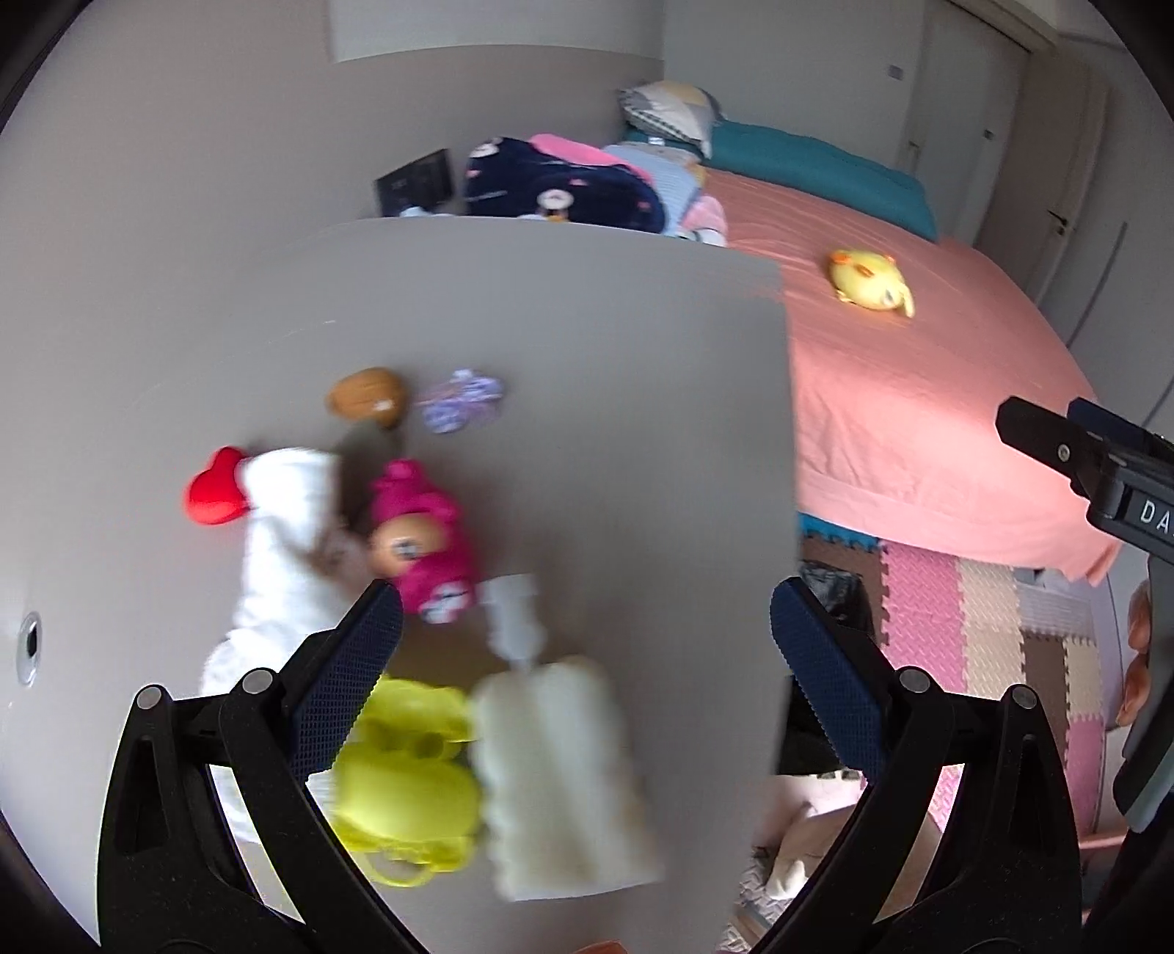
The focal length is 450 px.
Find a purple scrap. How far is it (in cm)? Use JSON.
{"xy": [461, 400], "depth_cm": 22.6}
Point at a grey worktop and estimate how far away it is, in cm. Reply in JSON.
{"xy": [587, 351], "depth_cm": 27.5}
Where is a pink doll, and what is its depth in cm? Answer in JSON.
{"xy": [424, 544], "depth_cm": 15.1}
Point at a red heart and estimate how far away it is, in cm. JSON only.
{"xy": [216, 486], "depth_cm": 17.6}
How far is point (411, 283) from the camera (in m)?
0.33
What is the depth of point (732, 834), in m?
0.12
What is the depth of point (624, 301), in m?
0.31
